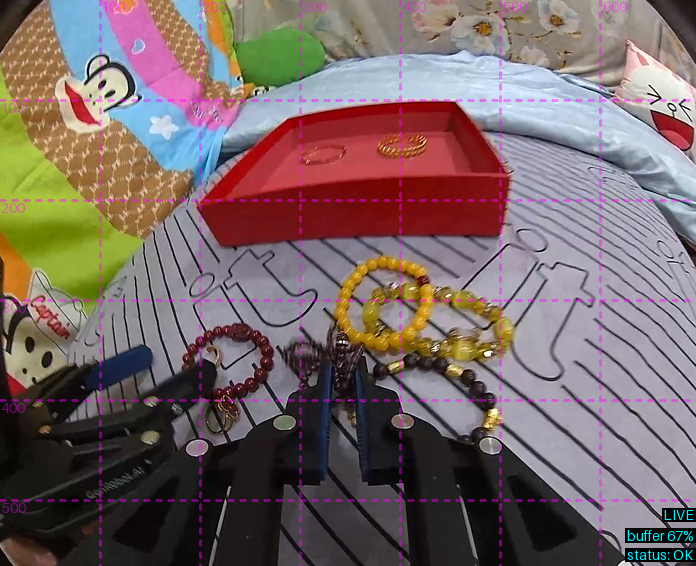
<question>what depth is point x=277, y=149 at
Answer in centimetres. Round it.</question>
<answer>34cm</answer>
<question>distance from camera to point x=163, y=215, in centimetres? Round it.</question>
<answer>35cm</answer>
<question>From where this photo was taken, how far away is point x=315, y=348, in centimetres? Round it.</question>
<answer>15cm</answer>
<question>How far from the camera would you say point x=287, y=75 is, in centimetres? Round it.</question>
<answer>78cm</answer>
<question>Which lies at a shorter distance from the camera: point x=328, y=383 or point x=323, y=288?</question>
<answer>Point x=328, y=383</answer>
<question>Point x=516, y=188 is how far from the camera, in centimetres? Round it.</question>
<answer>22cm</answer>
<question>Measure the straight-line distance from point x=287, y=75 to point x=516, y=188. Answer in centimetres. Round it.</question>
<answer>92cm</answer>
